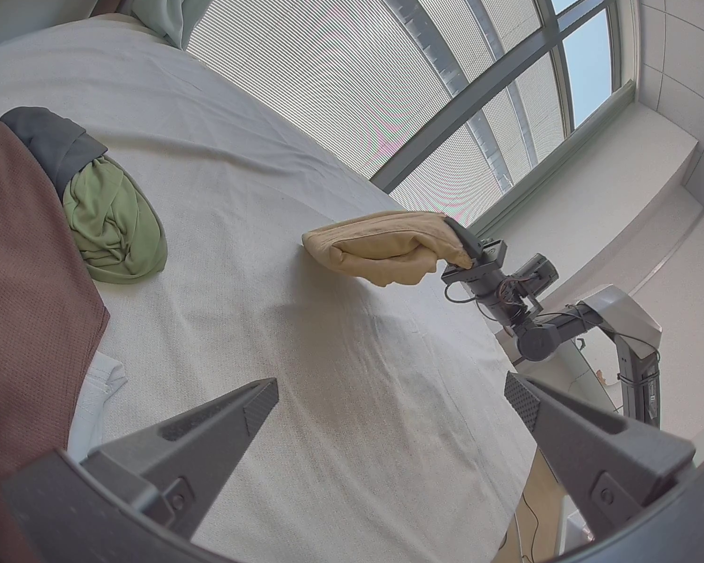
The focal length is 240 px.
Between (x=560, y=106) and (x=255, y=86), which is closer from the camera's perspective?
(x=255, y=86)

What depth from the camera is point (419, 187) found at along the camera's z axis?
4.985ft

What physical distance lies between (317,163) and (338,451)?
841 mm

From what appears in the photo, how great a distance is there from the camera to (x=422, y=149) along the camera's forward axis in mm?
1279

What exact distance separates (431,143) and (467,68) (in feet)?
1.720

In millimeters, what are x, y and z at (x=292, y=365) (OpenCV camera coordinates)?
(-71, 97, 279)

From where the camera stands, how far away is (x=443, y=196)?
163.5cm

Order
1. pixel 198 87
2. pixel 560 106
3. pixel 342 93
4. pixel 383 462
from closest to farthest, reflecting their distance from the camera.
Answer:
pixel 383 462 → pixel 198 87 → pixel 342 93 → pixel 560 106

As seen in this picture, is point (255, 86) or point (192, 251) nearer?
point (192, 251)

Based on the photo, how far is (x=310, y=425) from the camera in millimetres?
244

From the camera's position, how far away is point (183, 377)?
189mm

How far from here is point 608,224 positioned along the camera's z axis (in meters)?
1.257

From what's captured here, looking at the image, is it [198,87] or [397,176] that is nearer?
[198,87]

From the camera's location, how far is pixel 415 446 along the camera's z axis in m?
0.311

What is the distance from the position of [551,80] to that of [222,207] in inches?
87.50

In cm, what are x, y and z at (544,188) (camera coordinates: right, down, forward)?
(166.4, -79.9, 161.9)

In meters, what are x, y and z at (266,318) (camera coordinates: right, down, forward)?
(-0.104, 0.045, 0.292)

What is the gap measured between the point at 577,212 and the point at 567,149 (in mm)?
561

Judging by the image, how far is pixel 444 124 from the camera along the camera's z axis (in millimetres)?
1192

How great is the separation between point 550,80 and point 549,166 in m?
0.718

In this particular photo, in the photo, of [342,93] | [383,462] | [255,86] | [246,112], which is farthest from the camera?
[342,93]

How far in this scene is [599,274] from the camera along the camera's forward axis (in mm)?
1696

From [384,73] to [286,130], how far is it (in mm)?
626
